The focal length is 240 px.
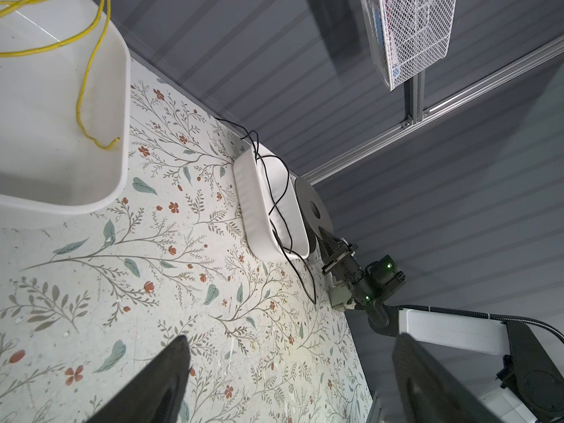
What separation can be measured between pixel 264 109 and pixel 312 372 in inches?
22.70

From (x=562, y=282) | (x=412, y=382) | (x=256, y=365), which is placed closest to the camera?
(x=412, y=382)

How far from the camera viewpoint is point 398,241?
782 mm

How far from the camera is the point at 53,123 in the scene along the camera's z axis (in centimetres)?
24.7

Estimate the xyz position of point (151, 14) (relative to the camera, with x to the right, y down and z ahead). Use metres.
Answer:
(-0.204, -0.290, 0.385)

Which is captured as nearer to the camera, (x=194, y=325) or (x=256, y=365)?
(x=194, y=325)

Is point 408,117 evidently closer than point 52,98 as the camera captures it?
No

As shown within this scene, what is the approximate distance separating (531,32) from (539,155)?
30.6cm

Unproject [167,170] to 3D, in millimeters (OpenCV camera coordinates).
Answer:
(-166, -56, 357)

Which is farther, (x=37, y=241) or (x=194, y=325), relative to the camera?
(x=194, y=325)

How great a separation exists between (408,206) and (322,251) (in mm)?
390

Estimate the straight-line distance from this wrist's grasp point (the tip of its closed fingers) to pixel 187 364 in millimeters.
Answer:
41

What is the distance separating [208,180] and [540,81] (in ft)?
3.20

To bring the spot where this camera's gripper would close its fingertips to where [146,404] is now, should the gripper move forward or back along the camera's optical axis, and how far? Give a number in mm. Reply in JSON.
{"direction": "back", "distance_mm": 26}

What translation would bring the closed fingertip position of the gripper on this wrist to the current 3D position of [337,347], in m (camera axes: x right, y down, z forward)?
(0.144, 0.284, 0.526)

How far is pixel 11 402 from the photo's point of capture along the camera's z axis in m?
0.16

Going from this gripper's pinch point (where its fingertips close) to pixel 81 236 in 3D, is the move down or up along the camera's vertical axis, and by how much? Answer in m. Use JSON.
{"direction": "up", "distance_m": 0.029}

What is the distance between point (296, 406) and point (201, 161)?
0.43 meters

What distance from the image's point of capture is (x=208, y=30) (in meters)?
0.42

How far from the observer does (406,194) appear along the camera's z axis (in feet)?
2.61

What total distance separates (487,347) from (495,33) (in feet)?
2.26

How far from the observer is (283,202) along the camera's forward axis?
602mm

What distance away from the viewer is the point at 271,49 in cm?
47.8

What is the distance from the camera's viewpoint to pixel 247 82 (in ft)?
1.75

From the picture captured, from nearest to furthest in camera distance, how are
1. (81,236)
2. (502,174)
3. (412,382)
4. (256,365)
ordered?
(412,382), (81,236), (256,365), (502,174)

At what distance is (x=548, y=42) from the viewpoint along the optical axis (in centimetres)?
65.1

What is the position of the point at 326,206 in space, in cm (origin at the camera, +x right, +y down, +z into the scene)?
(18.2, -2.0, 93.7)
